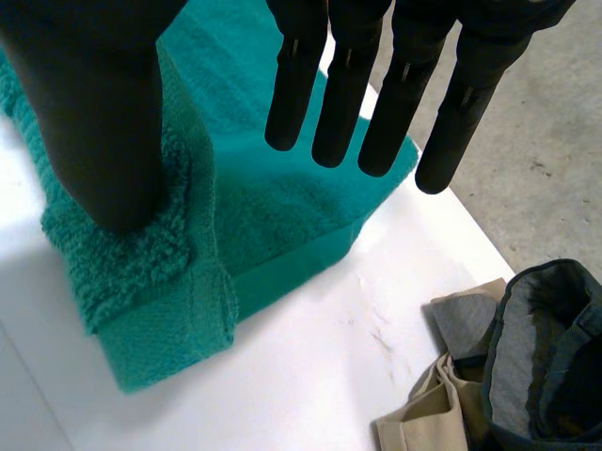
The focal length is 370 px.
The spot at pixel [167, 407] lies at roughly 14cm from the camera.
Relative to the camera, the spot at pixel [290, 413] sits at a depth of 17cm.
Between the spot at pixel [469, 267] and the spot at pixel [530, 178], the greater distance from the camera belongs to the spot at pixel [530, 178].
